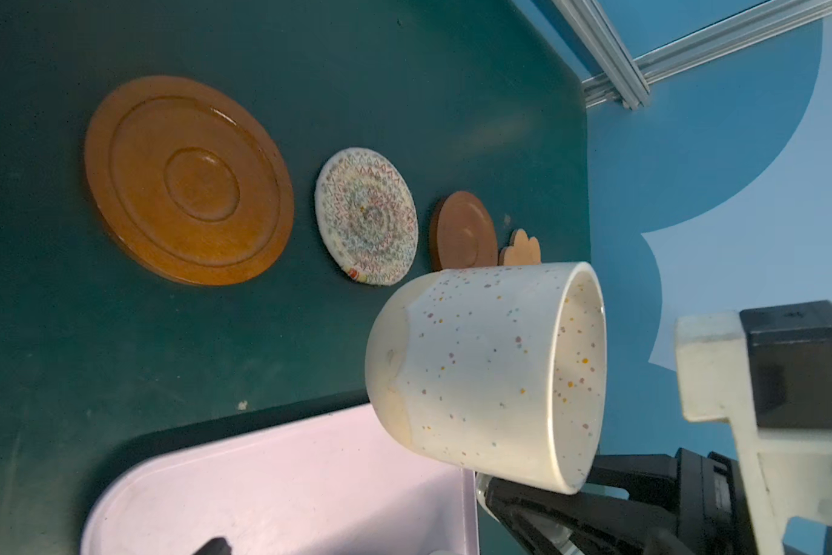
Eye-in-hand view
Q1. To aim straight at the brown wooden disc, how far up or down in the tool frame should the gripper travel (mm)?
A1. Up 49 mm

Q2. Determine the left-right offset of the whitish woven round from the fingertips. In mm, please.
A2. Left 54 mm

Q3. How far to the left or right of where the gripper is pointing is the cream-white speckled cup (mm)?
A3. Right 19 mm

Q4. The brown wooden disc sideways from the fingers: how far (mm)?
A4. Left 136 mm

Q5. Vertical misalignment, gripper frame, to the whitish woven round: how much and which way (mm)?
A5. Up 5 mm

